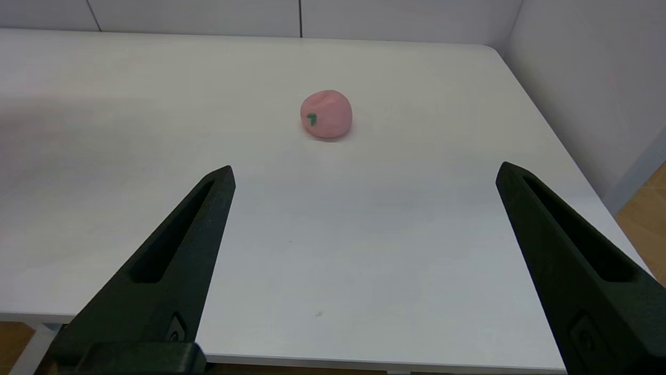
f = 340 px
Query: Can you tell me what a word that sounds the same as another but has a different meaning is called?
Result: It is called a homophone.
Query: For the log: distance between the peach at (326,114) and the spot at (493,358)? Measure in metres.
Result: 0.294
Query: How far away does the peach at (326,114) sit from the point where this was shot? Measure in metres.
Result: 0.409
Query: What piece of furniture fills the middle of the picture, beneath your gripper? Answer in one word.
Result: Table
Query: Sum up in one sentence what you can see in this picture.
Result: A round pink object with a green mark sits alone on a white surface, seen between two dark gripper fingers.
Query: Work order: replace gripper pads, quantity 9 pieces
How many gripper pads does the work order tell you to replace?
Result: The work order calls for 9 gripper pads.
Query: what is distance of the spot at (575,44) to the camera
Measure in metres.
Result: 0.456
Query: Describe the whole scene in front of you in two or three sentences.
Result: A white surface stretches out ahead, with a single round pink object with a small green mark resting toward the far side. Two dark gripper fingers reach in from the left and right, and pale grey panels stand behind and to the right. A bit of brown floor shows at the edges.
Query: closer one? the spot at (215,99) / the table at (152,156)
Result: table at (152,156)
